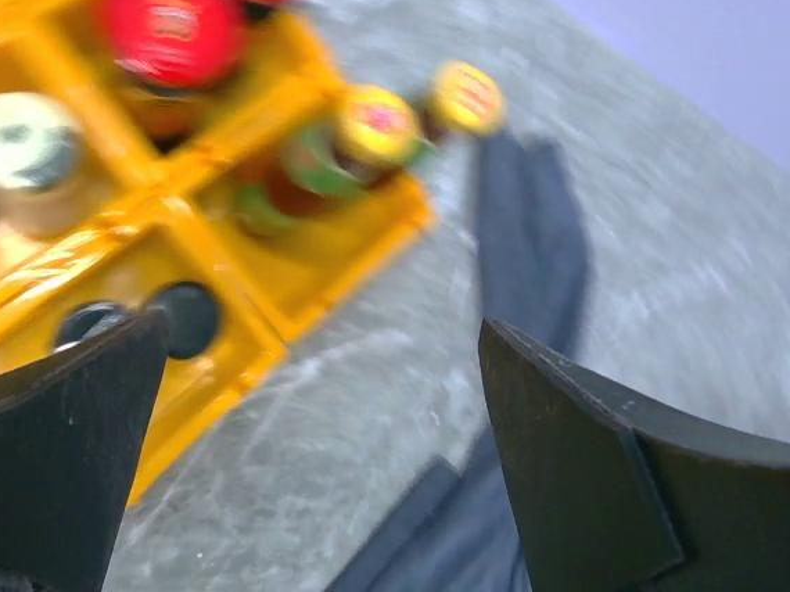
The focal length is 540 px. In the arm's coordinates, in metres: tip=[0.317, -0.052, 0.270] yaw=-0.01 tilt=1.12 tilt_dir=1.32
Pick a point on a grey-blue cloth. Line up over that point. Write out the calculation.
Grey-blue cloth: at (452, 540)
Going straight down, the gripper lands at: (206, 341)
Offset right in the picture ~ 0.221 m
Offset up in the picture ~ -0.147 m
Picture right, in the arm's axes = (cos(yaw), sin(yaw)) = (cos(-0.01), sin(-0.01)) = (1.000, -0.010)
Picture up, in the arm's axes = (-sin(yaw), cos(yaw)) = (0.010, 1.000)
Move = offset right * picture right + offset up * picture up = 0.221 * (1.000, -0.010) + (-0.147) * (0.010, 1.000) = (0.220, -0.149) m
New position = tip + move = (0.317, -0.052) + (0.220, -0.149) = (0.537, -0.201) m
Length of the move = sqrt(0.220**2 + (-0.149)**2) = 0.266 m
Already lined up (within 0.02 m)? 0.266 >= 0.02, so no
